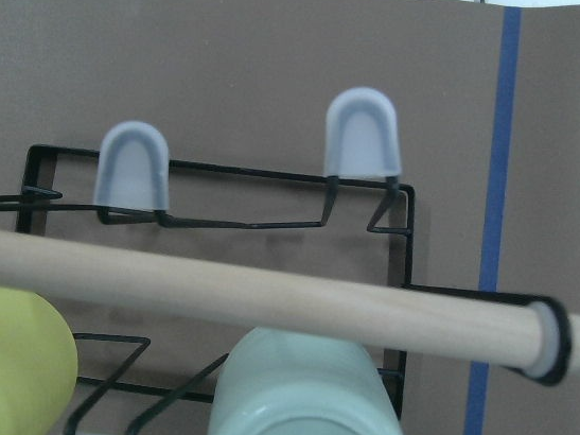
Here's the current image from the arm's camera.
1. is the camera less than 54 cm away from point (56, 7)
yes
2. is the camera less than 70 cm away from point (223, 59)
yes
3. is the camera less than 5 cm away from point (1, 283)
no
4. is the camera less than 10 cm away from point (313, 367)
no
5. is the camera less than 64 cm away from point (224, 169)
yes
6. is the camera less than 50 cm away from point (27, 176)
yes
